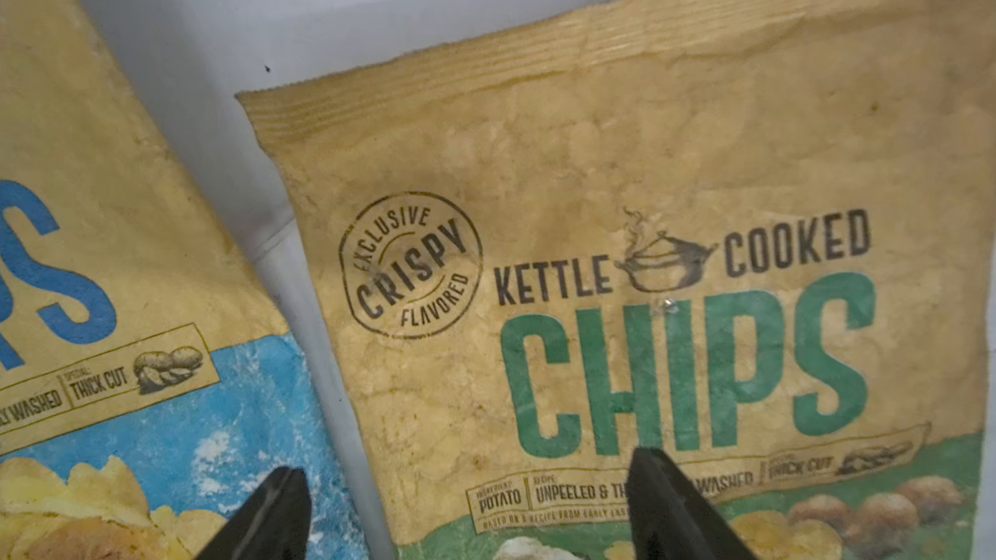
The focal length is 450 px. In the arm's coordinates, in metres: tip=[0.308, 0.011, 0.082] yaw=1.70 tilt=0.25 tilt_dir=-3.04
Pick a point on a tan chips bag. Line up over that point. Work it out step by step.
Tan chips bag: pixel (647, 213)
Going straight down, the gripper lands at: (434, 352)
Gap right in the image ≈ 0.059 m
Gap up in the image ≈ 0.045 m
Image right, in the arm's axes = (cos(yaw), sin(yaw)) = (cos(1.70), sin(1.70)) = (-0.129, 0.992)
Image up, in the arm's axes = (-sin(yaw), cos(yaw)) = (-0.992, -0.129)
Move = gap right × image right + gap up × image up = 0.059 × (-0.129, 0.992) + 0.045 × (-0.992, -0.129) = (-0.052, 0.053) m
Target = tip + move = (0.308, 0.011) + (-0.052, 0.053) = (0.256, 0.064) m
Length of the move = √((-0.052)² + 0.053²) = 0.074 m
Already lined up (within 0.02 m)? 0.074 ≥ 0.02, so no
